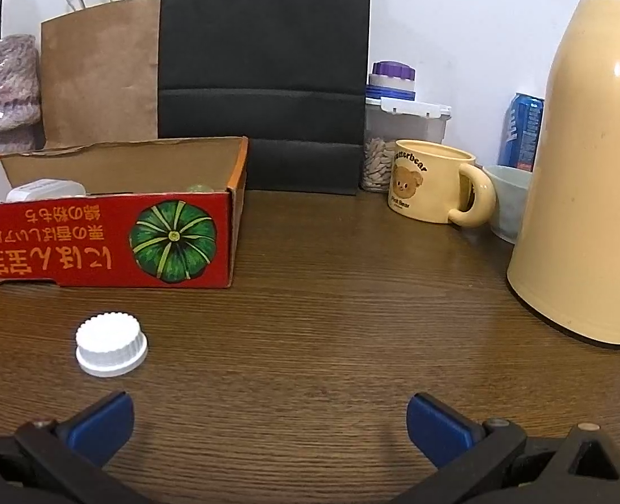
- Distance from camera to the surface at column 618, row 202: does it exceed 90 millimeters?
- yes
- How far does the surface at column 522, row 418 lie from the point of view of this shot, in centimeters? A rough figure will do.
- I'd say 19 centimeters.
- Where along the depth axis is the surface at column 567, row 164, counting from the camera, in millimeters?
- That's 255 millimeters.
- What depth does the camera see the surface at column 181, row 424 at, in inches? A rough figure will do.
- 7 inches from the camera.
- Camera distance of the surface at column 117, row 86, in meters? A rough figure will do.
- 0.51 meters, roughly.
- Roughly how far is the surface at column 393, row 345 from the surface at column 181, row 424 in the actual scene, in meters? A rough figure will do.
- roughly 0.13 meters
